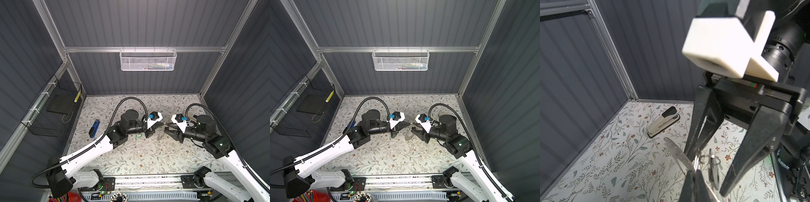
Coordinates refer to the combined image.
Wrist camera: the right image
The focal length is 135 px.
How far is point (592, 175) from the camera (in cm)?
47.0
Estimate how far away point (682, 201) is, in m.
0.068
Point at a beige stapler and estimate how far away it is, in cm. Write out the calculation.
Pixel: (663, 122)
Edges: (647, 131), (676, 112)
Span in the image = sqrt((676 - 647)**2 + (131 - 112)**2) = 35 px
Physical span ~ 14.2 cm
Distance from the camera = focal length * physical span / span in the image = 135 * 14.2 / 35 = 54.8 cm
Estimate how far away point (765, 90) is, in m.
0.124
